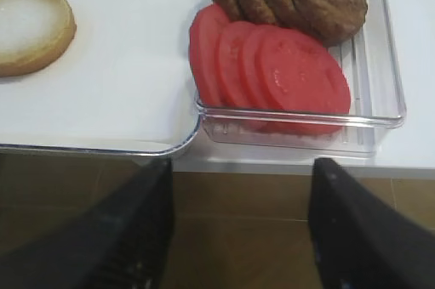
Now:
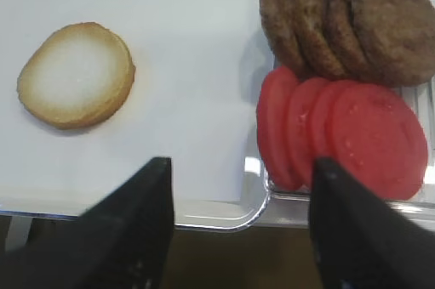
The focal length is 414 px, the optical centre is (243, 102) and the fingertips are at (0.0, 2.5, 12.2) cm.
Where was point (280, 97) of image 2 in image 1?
[213, 29]
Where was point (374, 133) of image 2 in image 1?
[300, 71]
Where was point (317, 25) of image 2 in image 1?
out of view
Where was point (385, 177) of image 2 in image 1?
[310, 109]
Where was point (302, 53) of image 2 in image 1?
[238, 2]
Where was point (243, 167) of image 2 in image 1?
[176, 112]
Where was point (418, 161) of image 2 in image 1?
[341, 104]
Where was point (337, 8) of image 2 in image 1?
out of view
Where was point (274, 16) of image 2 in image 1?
out of view
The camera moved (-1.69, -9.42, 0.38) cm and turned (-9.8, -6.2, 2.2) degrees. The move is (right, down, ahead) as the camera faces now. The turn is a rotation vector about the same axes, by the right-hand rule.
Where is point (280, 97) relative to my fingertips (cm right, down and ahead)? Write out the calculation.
Match in image 1: (213, 29)
Lens distortion: small
With the camera's turn undone = (213, 29) rotated by (9.8, 6.2, -2.2) degrees = (253, -46)
Shift in y = -46 - 97 = -143 px
Pixels from centre = -46 - 102 = -148 px
Depth = (focal length * move down - pixels from centre * move ahead) / shift = (414 * (-9.42) - (-148) * 0.38) / (-143) = (-3899.88 - (-56.24)) / (-143) = -3843.64 / (-143) = 26.9 cm
Right of the camera = (x - centre x) * depth / focal length = (280 - 243) * 26.9 / 414 = 2.4 cm
Down from the camera = (y - centre y) * depth / focal length = (97 - 102) * 26.9 / 414 = -0.3 cm
Offset = (right, down, depth) - fingertips = (2.4, -0.3, 26.9) - (0.0, 2.5, 12.2) = (2.4, -2.8, 14.7) cm
Is that point where the fingertips would close? no
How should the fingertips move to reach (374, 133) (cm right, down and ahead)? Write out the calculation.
Match in image 1: (300, 71)
Lens distortion: small
With the camera's turn undone = (300, 71) rotated by (9.8, 6.2, -2.2) degrees = (346, -7)
Shift in y = -7 - 133 = -140 px
Pixels from centre = -7 - 102 = -109 px
Depth = (focal length * move down - pixels from centre * move ahead) / shift = (414 * (-9.42) - (-109) * 0.38) / (-140) = (-3899.88 - (-41.42)) / (-140) = -3858.46 / (-140) = 27.6 cm
Right of the camera = (x - centre x) * depth / focal length = (374 - 243) * 27.6 / 414 = 8.7 cm
Down from the camera = (y - centre y) * depth / focal length = (133 - 102) * 27.6 / 414 = 2.1 cm
Offset = (right, down, depth) - fingertips = (8.7, 2.1, 27.6) - (0.0, 2.5, 12.2) = (8.7, -0.4, 15.4) cm
Is that point where the fingertips would close? no
